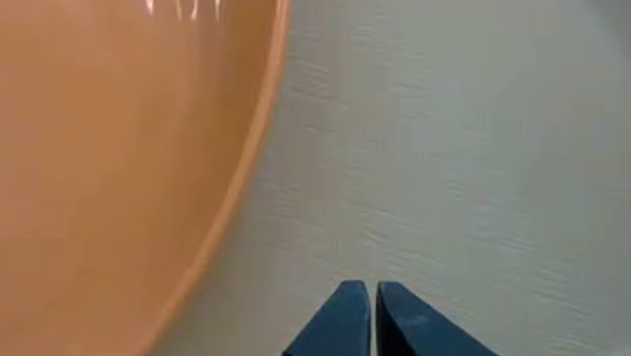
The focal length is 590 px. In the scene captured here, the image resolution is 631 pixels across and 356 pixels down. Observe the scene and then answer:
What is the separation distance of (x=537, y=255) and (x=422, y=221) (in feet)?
0.09

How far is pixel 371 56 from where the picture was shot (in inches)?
6.13

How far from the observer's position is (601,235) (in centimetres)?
13.1

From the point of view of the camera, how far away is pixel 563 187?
135mm

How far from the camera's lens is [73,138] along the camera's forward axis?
162 millimetres

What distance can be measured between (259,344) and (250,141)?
51mm

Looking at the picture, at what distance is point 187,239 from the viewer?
5.91 inches

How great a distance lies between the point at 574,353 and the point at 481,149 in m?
0.05

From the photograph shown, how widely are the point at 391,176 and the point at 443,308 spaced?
0.115 feet

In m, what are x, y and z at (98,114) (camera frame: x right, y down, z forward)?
(-0.059, -0.017, 0.161)

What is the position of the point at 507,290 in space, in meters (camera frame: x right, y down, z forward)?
(0.045, 0.026, 0.134)

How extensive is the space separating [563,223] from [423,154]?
3.7 centimetres

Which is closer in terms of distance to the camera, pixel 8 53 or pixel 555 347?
pixel 555 347

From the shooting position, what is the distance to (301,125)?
0.16m

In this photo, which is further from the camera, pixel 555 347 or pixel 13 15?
pixel 13 15

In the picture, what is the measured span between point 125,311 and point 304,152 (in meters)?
0.06

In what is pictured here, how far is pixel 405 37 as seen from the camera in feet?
0.51

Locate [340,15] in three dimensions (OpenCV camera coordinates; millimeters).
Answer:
(7, -43, 160)

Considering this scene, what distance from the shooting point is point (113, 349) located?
14.8 cm

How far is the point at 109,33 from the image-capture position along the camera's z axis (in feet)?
0.54
